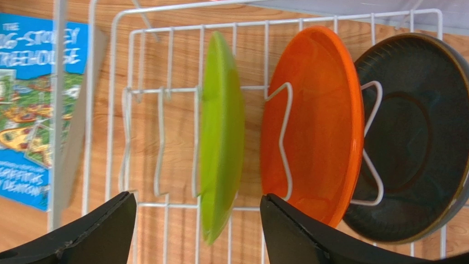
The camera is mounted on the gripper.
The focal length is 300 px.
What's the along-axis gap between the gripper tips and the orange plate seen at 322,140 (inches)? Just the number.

1.6

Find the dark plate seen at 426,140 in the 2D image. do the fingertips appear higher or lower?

lower

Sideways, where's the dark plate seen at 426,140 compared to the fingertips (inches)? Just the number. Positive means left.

-5.7

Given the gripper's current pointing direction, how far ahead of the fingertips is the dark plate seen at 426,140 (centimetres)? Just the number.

4.7

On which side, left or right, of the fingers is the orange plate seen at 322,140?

right

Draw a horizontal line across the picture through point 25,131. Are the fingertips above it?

no

